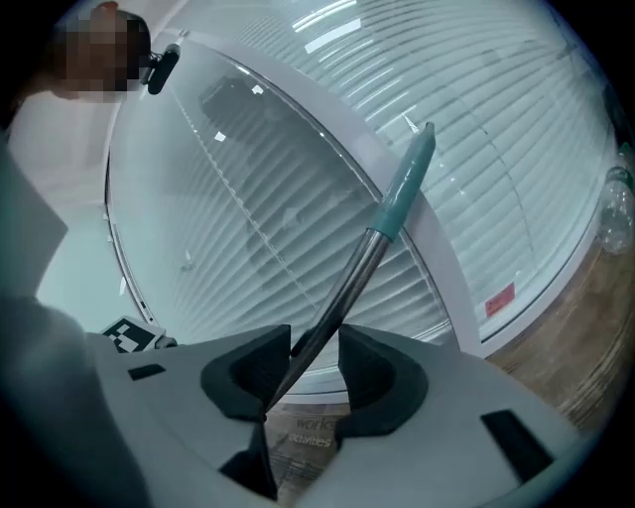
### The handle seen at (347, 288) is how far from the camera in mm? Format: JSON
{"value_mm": 93}

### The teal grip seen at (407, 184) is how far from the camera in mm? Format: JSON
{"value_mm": 92}

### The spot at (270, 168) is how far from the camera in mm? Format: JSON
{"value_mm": 191}

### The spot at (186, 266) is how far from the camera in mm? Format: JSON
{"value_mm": 310}

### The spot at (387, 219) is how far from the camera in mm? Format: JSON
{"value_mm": 92}

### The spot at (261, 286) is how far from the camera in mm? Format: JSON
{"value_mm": 262}

